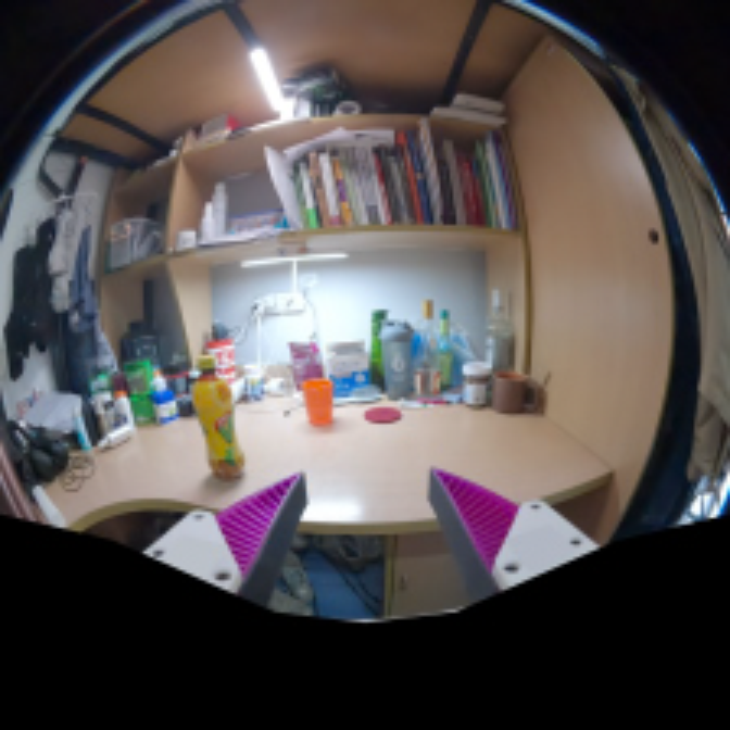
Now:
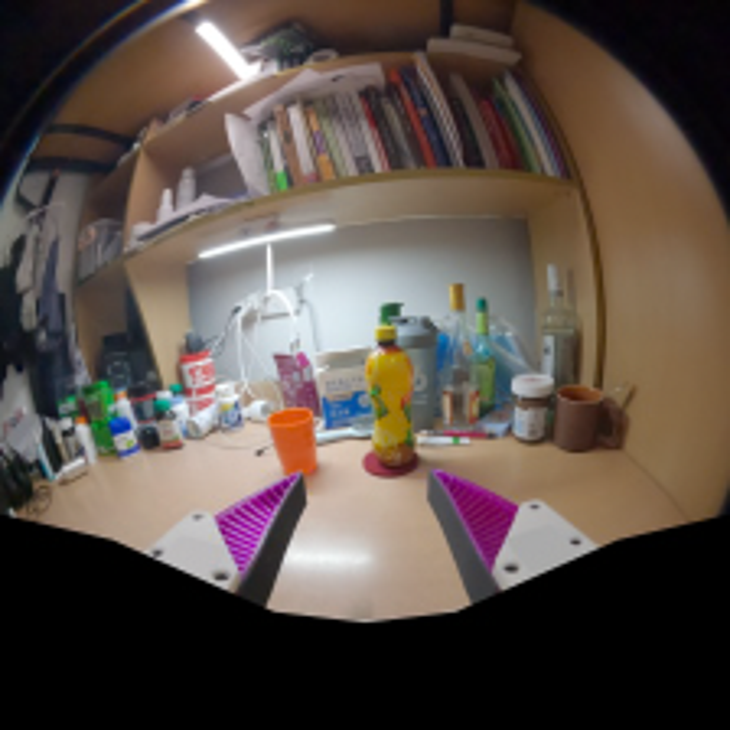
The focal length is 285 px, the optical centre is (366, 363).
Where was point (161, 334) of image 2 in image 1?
[192, 323]
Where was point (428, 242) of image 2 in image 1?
[407, 263]
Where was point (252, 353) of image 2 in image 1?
[267, 341]
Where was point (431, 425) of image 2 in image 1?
[407, 394]
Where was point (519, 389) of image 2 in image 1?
[468, 371]
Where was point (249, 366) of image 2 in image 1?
[264, 352]
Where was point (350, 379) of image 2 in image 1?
[350, 363]
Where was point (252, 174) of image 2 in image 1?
[288, 206]
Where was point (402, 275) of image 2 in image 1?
[385, 287]
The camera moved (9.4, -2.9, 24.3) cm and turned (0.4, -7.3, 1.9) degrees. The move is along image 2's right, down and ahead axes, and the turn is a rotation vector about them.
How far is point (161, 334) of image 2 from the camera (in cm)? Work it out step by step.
Same point in image 1: (192, 323)
Lens distortion: too large to triangulate
Depth ~ 62.6 cm
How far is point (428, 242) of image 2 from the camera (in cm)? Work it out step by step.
Same point in image 1: (407, 263)
Lens distortion: too large to triangulate
Depth ~ 75.9 cm
